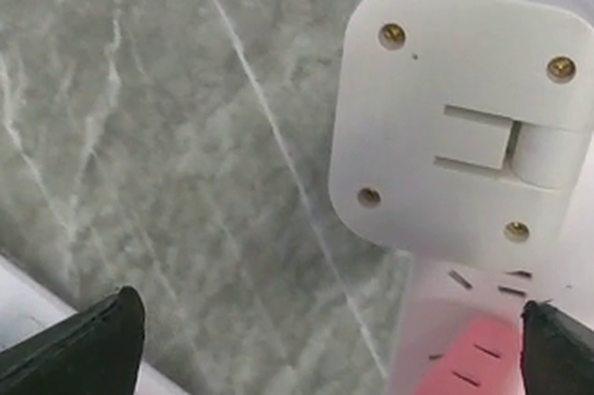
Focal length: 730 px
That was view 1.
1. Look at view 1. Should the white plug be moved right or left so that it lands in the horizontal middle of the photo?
Left
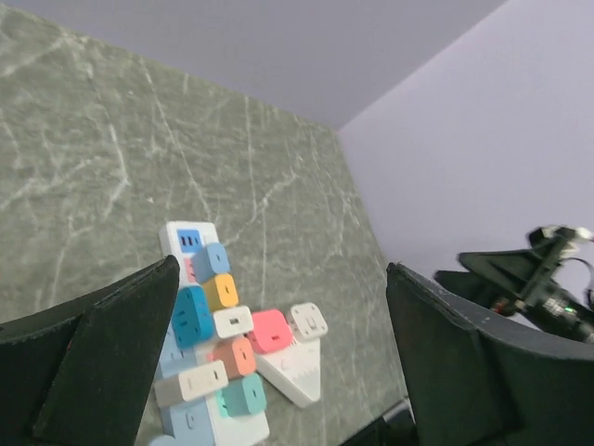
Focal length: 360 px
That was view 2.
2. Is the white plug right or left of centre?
Left
